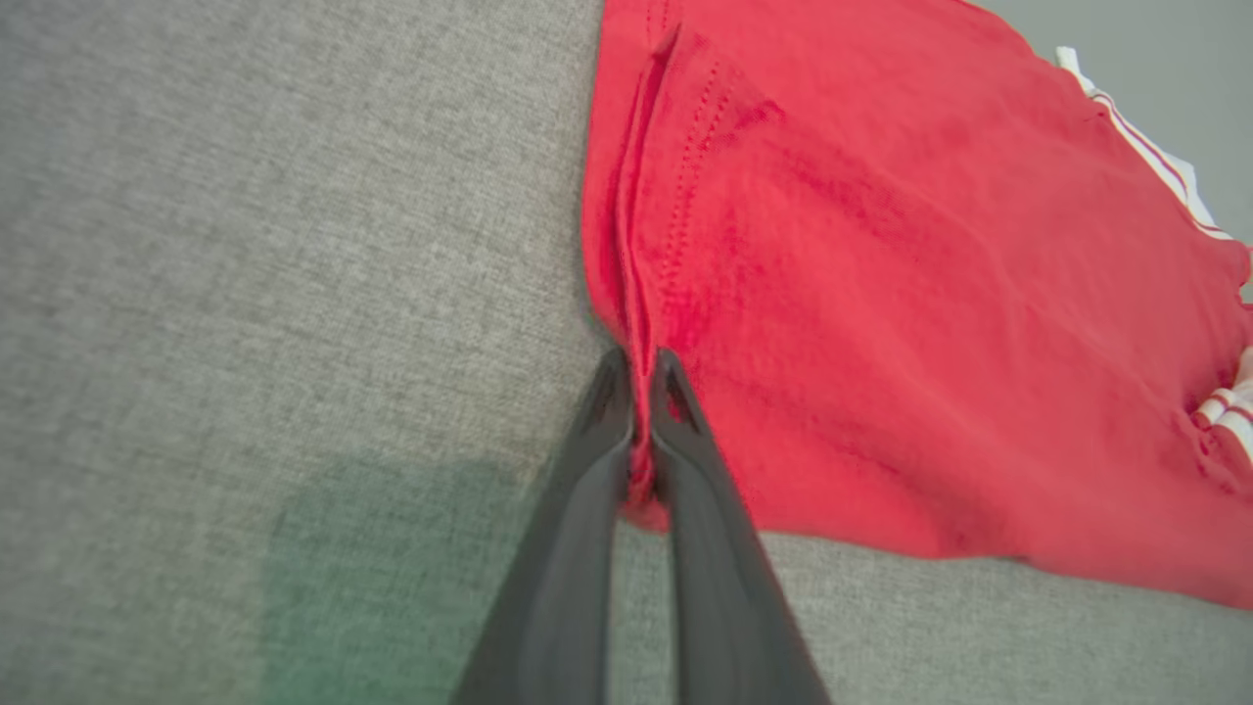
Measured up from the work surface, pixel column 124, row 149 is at 0.0 centimetres.
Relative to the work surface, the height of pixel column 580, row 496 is 2.6 centimetres.
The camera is 9.5 centimetres above the work surface.
